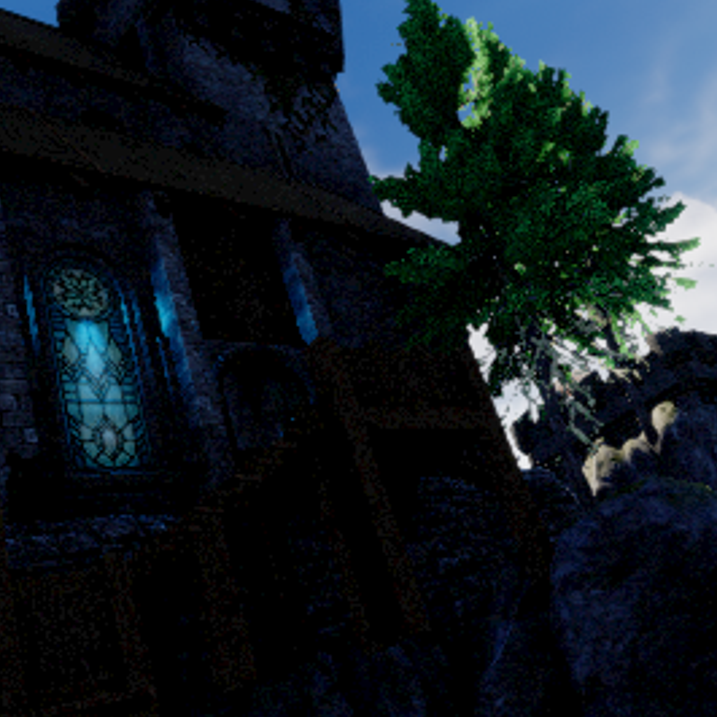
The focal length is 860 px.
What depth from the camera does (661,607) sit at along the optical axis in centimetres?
1184

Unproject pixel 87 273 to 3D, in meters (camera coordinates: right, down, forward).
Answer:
(-4.38, -1.42, 14.33)

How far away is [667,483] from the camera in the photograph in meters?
13.0

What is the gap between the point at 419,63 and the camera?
17.8 meters

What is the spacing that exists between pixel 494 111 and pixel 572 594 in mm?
9131

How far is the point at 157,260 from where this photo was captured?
1490 cm

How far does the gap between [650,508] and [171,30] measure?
19864 millimetres

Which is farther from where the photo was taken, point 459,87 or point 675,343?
point 675,343

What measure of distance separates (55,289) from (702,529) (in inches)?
409

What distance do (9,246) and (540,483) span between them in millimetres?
11255

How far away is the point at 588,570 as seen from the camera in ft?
39.8

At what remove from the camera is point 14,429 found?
459 inches

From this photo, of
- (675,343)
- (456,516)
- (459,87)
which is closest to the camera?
(456,516)

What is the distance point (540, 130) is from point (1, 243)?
10567mm

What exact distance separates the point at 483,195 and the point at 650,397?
30.3 meters

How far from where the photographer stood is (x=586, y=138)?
22.1 meters

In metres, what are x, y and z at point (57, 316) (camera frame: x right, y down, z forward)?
(-4.58, -0.67, 13.56)

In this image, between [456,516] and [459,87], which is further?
[459,87]

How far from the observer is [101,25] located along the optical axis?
90.3 ft

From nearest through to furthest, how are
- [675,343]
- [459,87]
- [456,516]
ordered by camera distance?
[456,516], [459,87], [675,343]

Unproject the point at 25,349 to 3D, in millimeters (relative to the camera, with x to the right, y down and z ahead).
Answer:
(-4793, -165, 12846)

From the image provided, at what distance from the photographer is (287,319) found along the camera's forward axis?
16.7 metres
